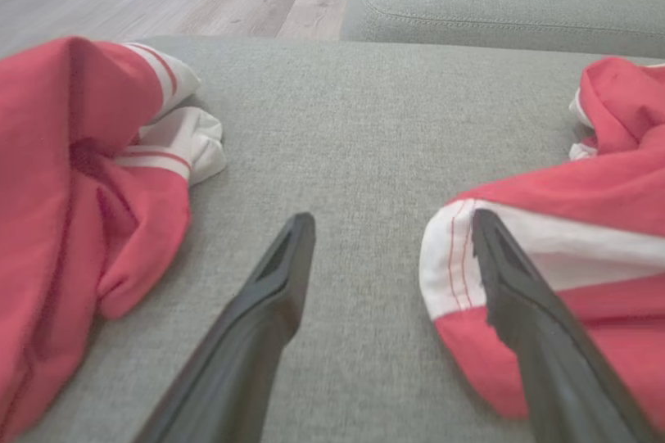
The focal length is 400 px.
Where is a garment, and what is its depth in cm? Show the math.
Location: (29, 214)
Edge pixels: (45, 44), (45, 409)
Apparent size = 409 − 44 = 365 px
True size ≈ 11.8 cm
Distance from the camera = focal length × true size ÷ apparent size = 400 × 11.8 ÷ 365 = 12.9 cm
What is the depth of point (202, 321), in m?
0.146
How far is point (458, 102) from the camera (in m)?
0.259
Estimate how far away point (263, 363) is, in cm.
7.2
